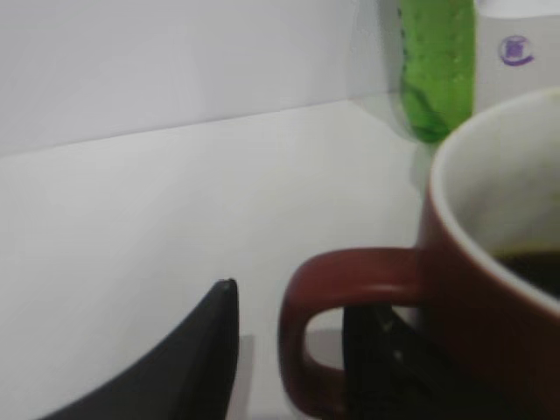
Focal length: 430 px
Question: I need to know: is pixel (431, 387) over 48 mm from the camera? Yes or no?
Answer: yes

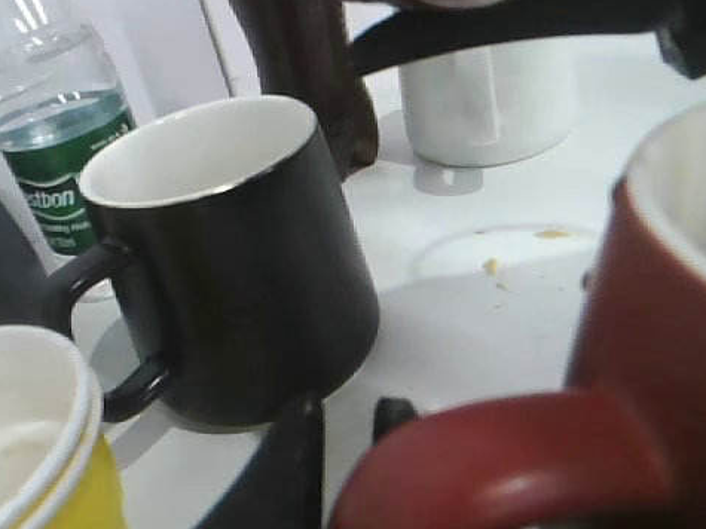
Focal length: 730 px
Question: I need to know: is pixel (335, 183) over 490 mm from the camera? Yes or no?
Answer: no

